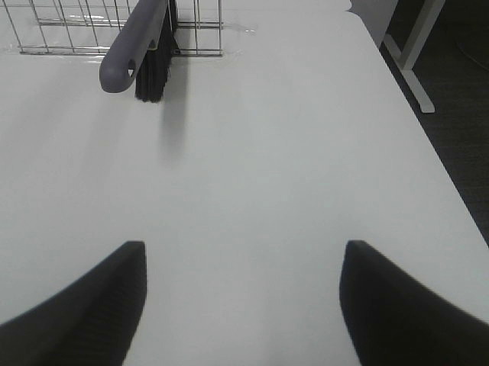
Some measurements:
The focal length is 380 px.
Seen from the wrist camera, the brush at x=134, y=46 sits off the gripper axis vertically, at 5.4cm up.
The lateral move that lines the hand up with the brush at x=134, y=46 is 9.0cm to the left.
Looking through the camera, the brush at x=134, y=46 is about 33.1cm away.
